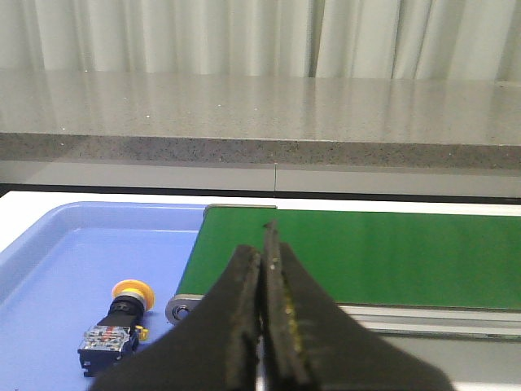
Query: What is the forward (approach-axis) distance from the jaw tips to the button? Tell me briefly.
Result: Roughly 0.168m ahead of the tips.
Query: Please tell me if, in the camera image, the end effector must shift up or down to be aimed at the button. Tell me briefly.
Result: Direction: down.
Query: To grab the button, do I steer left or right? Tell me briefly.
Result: My answer: left.
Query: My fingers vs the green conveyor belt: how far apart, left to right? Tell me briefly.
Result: Close to 0.099m to the right.
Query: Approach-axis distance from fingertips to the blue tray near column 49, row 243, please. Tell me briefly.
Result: 0.318m more.
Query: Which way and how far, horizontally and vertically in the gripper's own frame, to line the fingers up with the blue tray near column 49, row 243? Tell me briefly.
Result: You'd move 0.240m to the left and 0.162m down.
